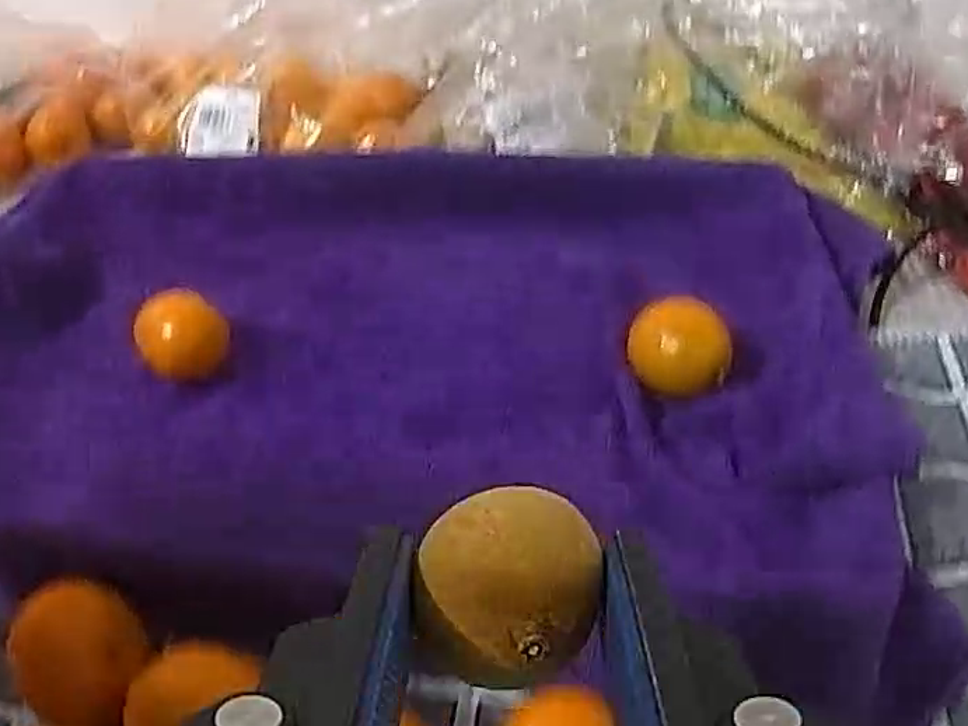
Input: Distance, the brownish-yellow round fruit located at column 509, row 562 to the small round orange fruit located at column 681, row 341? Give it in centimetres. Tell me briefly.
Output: Straight line: 17.8 centimetres.
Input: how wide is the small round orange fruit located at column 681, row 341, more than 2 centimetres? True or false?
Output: true
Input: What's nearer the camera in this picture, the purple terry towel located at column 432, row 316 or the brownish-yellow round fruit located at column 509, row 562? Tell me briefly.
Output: It looks like the brownish-yellow round fruit is nearer.
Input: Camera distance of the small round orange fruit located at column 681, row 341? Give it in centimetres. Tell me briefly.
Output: It's about 27.4 centimetres away.
